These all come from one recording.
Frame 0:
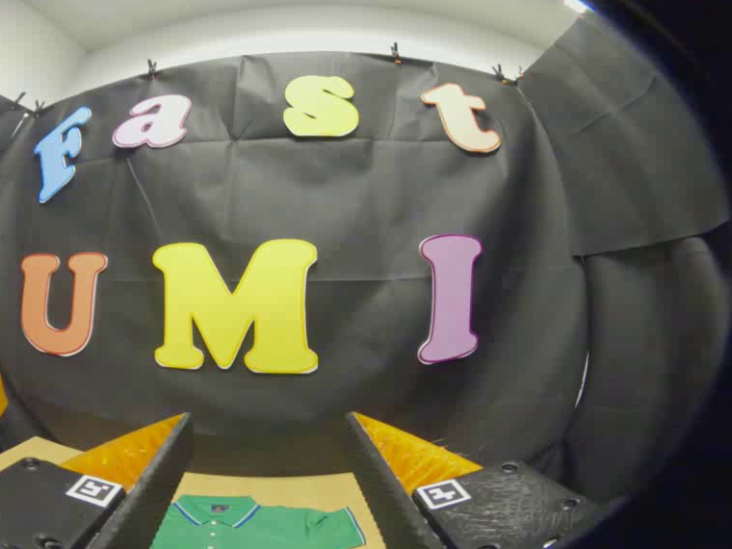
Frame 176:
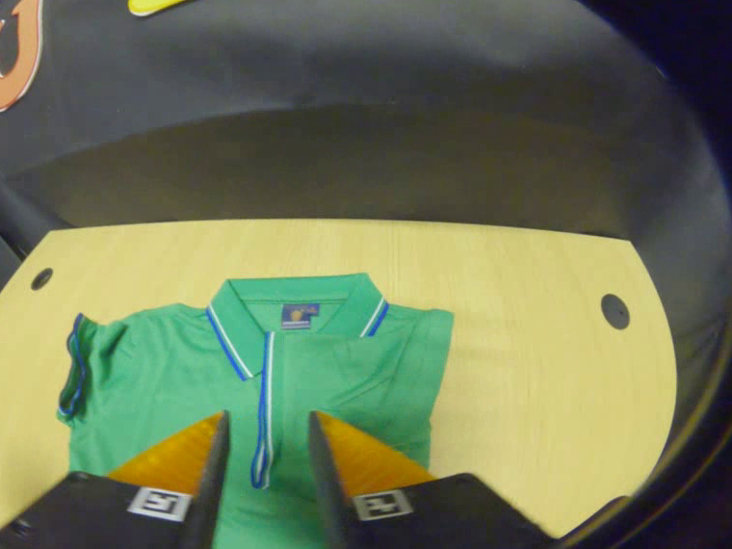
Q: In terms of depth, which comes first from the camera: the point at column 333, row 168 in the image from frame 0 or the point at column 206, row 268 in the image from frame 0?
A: That's the point at column 206, row 268 in the image from frame 0.
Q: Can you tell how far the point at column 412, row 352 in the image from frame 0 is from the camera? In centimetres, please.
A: About 64.6 cm from the camera.
